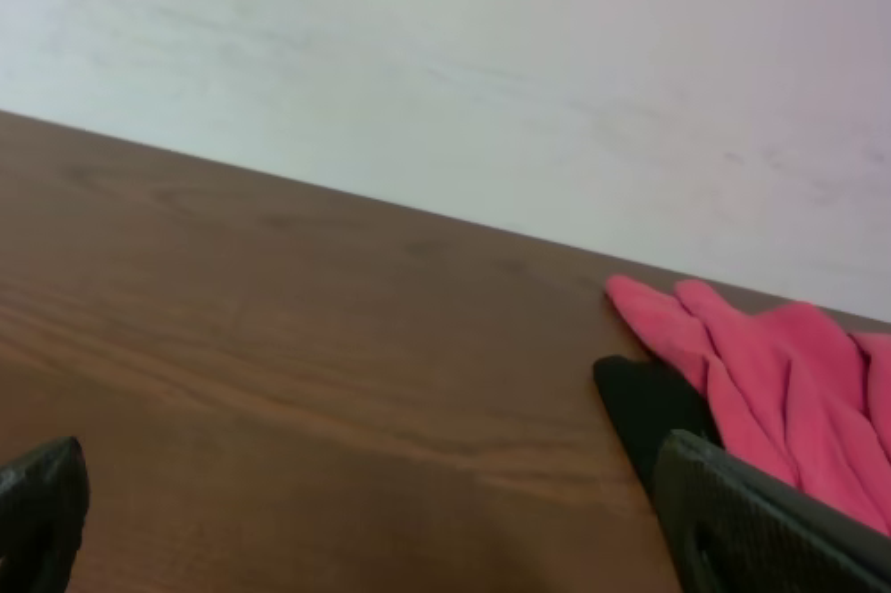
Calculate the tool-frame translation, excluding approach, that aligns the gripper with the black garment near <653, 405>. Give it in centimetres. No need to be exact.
19 to the right, 18 down
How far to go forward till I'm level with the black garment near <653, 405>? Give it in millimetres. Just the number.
249
